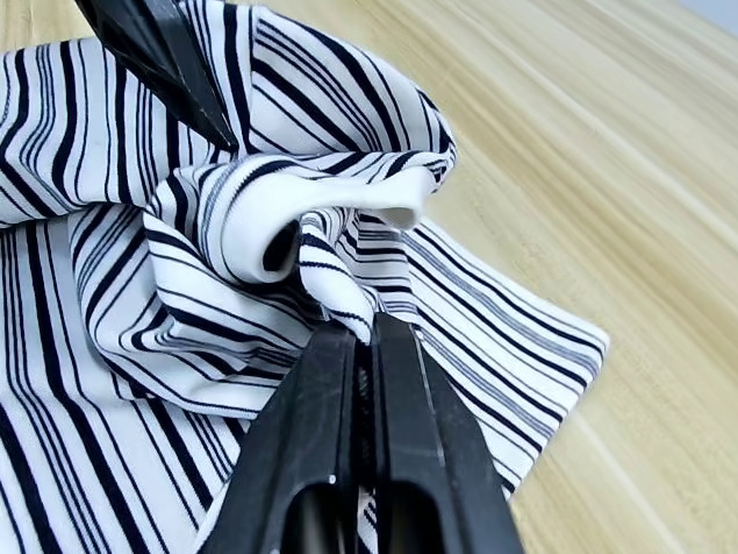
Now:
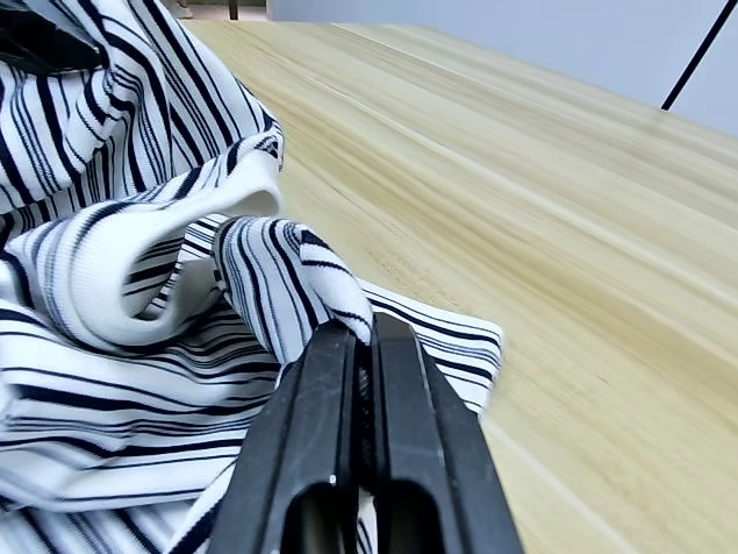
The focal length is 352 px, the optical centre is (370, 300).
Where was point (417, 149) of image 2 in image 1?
[547, 101]
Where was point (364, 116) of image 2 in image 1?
[493, 51]
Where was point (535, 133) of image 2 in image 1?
[684, 101]
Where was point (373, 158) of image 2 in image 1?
[497, 106]
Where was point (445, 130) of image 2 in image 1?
[582, 82]
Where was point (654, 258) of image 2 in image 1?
out of view
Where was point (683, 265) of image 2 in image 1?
out of view
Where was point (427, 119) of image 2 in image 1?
[563, 64]
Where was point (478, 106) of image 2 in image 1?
[624, 56]
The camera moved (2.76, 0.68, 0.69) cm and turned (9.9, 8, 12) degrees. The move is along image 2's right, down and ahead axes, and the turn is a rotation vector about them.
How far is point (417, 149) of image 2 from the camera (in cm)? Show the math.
In image 1: (547, 101)
Lens distortion: small
Corrected for the turn = (547, 101) rotated by (-9.9, -8, -12) degrees = (445, 159)
Shift in x = 445 - 417 = 28 px
Pixels from centre = 445 - 370 = 75 px
Depth = (focal length * move right - pixels from centre * move ahead) / shift = (352 * 2.76 - 75 * 0.69) / 28 = (971.52 - 51.75) / 28 = 919.77 / 28 = 32.8 cm
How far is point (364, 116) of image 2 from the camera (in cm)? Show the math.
In image 1: (493, 51)
Lens distortion: small
Corrected for the turn = (493, 51) rotated by (-9.9, -8, -12) degrees = (390, 126)
Shift in x = 390 - 364 = 26 px
Pixels from centre = 390 - 370 = 20 px
Depth = (focal length * move right - pixels from centre * move ahead) / shift = (352 * 2.76 - 20 * 0.69) / 26 = (971.52 - 13.8) / 26 = 957.72 / 26 = 36.8 cm
